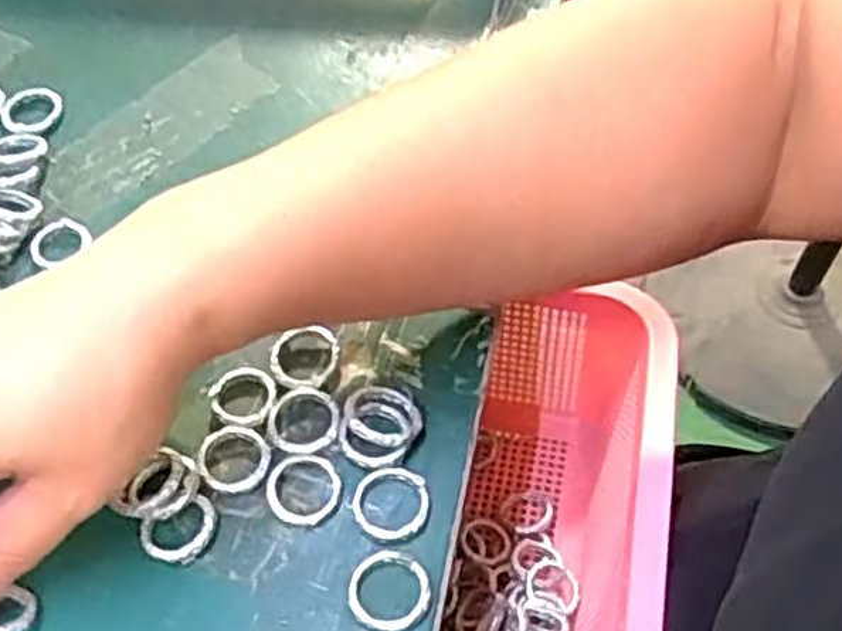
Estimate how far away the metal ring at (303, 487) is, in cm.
29.5
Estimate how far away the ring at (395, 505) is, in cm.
29.1
